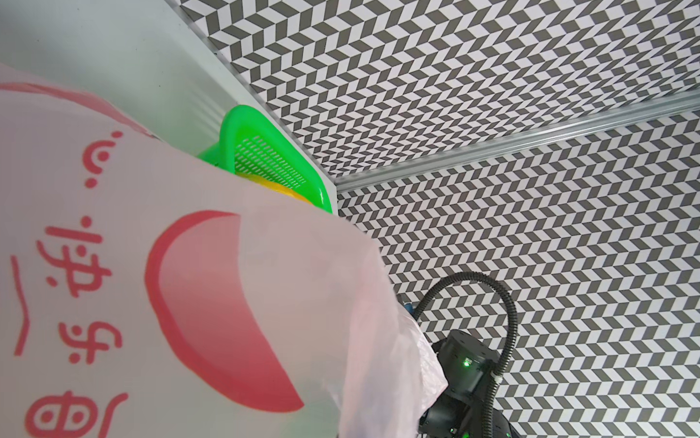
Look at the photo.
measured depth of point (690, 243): 26.8 inches
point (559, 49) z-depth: 23.5 inches
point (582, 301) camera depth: 28.0 inches
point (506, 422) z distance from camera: 15.2 inches
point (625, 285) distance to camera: 27.4 inches
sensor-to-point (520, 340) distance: 28.5 inches
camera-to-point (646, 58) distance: 24.8 inches
